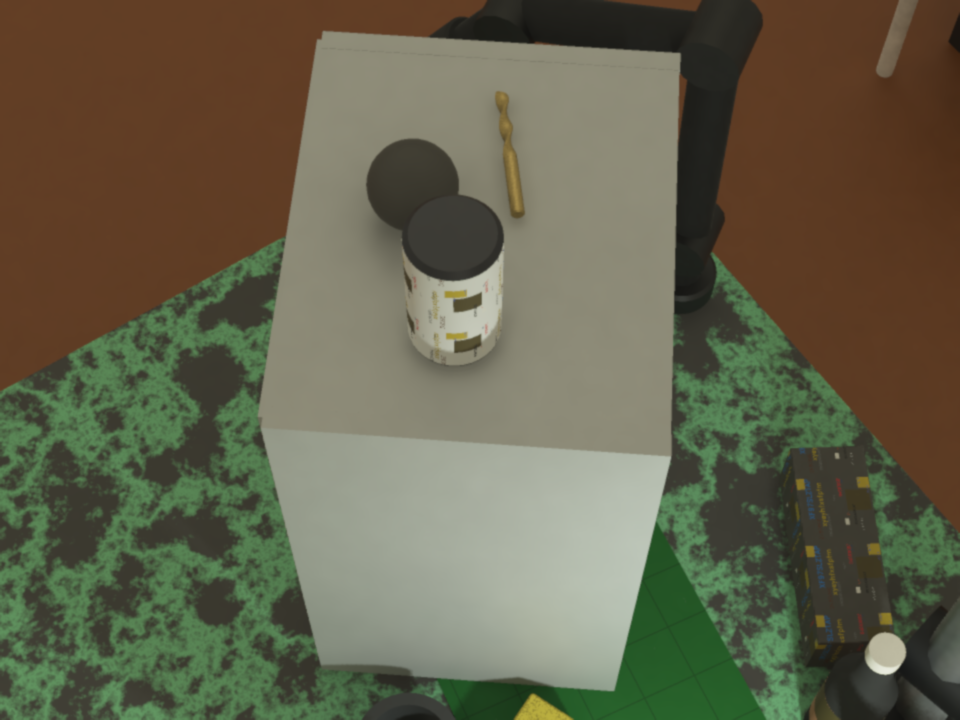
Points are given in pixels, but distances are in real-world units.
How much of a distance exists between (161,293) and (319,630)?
1187 millimetres

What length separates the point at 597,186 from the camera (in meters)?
1.229

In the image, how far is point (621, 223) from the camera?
1.213m

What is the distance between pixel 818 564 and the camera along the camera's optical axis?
5.141 ft

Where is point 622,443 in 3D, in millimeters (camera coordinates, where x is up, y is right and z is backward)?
(-57, 97, -1126)

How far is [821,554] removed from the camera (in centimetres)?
157.2

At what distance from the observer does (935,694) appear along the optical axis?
4.699 feet

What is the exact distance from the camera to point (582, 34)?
1.503 meters

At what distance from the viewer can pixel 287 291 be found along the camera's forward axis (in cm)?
118.4

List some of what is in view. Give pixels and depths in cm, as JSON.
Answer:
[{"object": "ball", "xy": [408, 179], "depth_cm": 115.5}, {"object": "box", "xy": [834, 552], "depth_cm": 157.3}]

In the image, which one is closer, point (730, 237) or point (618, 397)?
point (618, 397)

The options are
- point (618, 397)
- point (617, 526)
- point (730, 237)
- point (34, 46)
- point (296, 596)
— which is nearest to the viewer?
point (618, 397)

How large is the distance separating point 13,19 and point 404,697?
1740 millimetres

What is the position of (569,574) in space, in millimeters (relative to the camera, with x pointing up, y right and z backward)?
(-172, 72, -1324)

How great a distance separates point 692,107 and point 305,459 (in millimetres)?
548

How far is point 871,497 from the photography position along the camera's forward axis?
1.601 m

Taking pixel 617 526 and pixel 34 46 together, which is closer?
pixel 617 526

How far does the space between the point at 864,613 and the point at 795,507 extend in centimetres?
12.6
